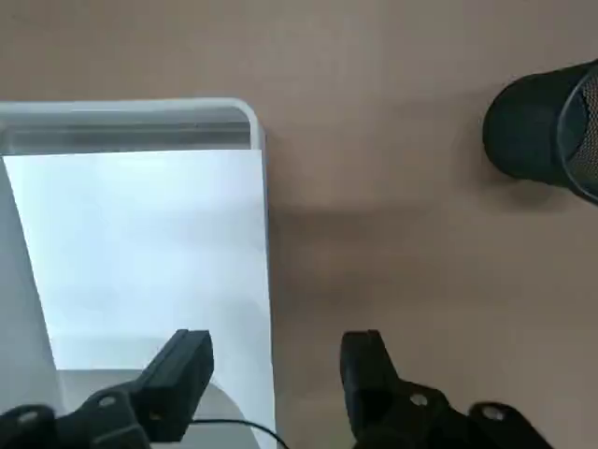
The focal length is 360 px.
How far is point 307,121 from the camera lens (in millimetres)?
292

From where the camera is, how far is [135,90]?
0.29 metres

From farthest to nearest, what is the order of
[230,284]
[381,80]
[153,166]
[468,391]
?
[468,391], [230,284], [153,166], [381,80]

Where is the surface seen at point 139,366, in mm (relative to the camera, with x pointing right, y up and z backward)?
(-162, -138, -358)

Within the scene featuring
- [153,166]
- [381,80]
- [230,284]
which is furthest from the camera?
[230,284]

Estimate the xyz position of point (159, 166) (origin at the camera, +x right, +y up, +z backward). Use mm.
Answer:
(-120, 51, -302)

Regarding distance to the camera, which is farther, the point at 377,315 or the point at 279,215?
the point at 377,315

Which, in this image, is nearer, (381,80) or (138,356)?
(381,80)

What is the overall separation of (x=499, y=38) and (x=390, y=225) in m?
0.17

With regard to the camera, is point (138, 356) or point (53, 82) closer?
point (53, 82)

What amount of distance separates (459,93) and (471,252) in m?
0.13

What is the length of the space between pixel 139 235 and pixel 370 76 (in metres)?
0.24

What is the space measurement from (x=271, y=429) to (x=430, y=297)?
21.1cm

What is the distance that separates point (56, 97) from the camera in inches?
11.49

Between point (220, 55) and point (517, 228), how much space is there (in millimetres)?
285

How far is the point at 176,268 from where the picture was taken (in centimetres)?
32.7

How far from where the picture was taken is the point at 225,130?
29.4 cm

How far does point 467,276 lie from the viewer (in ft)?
1.06

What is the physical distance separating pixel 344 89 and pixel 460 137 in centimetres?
10.2

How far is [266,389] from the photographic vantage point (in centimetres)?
35.9

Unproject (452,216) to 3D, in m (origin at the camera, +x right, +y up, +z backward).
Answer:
(0.129, 0.010, -0.309)

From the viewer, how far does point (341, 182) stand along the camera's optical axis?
304mm

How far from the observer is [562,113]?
195mm
